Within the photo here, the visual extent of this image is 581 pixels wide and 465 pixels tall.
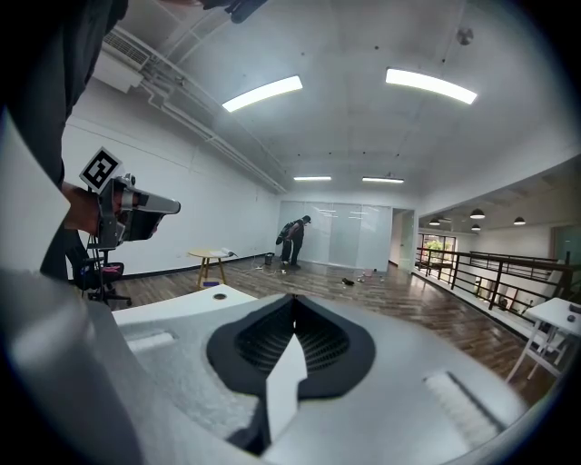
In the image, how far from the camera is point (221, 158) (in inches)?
106.26

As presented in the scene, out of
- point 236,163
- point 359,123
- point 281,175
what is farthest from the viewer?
point 281,175

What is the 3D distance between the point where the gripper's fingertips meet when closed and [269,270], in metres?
3.408

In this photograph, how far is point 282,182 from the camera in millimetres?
5147

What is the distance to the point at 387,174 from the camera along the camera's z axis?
13.301 ft

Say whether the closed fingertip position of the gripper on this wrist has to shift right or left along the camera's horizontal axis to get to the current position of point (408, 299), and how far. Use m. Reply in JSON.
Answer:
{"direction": "right", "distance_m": 2.073}

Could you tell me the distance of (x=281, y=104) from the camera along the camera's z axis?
213.2 cm

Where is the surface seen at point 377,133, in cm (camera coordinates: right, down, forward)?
(187.5, -228.4, 253.1)

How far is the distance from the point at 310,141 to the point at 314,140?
103mm

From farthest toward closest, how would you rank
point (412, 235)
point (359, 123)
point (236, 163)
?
point (412, 235) > point (236, 163) > point (359, 123)

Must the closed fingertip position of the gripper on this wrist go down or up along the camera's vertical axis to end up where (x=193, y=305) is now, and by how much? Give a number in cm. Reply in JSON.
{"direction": "down", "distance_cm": 21.4}

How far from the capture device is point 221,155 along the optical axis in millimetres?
2713

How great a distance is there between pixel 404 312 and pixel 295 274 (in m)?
2.321

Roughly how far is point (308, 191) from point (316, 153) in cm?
145.6

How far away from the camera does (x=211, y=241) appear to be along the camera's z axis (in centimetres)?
280.7

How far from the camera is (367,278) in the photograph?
10.716ft

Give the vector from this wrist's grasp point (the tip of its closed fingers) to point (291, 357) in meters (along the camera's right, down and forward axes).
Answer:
(-0.004, 0.262, 0.172)

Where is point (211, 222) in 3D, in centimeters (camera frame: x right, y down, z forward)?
(-185.7, -21.2, 277.9)

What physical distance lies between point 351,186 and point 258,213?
10.847 feet

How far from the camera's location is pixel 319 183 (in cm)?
489.3

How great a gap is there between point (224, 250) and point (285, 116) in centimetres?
292.7

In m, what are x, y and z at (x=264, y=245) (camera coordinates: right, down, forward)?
(-1.107, 0.463, 4.790)

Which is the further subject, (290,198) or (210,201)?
(290,198)

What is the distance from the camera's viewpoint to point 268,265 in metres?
3.716

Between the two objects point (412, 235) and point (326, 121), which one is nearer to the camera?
point (326, 121)

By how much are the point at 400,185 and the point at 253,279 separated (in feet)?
17.190

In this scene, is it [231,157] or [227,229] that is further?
[227,229]
